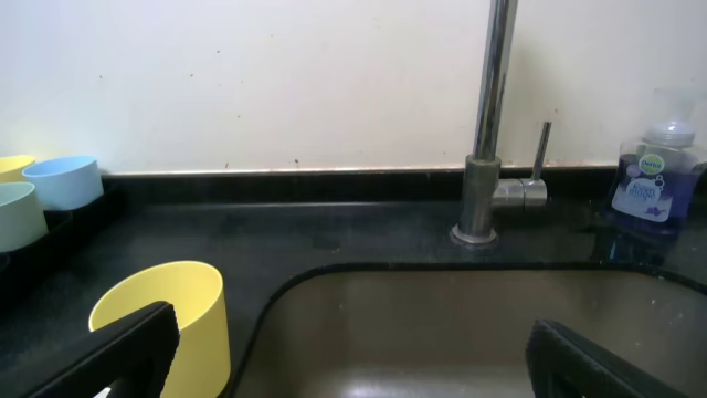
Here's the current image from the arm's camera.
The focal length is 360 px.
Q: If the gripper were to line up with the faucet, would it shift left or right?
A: Right.
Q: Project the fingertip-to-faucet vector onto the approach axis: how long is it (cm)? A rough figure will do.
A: 27 centimetres.
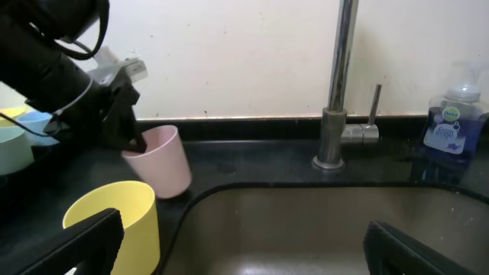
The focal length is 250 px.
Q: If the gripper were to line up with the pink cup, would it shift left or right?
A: Left.
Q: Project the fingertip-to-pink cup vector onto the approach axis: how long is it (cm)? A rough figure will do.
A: 18 centimetres.
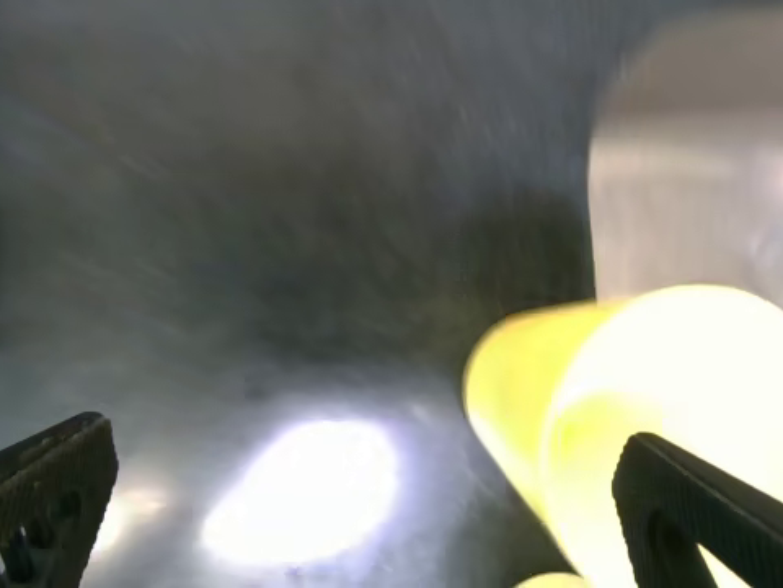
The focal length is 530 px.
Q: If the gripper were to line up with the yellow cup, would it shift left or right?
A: Right.
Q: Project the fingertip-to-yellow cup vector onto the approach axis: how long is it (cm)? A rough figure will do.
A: 5 centimetres.
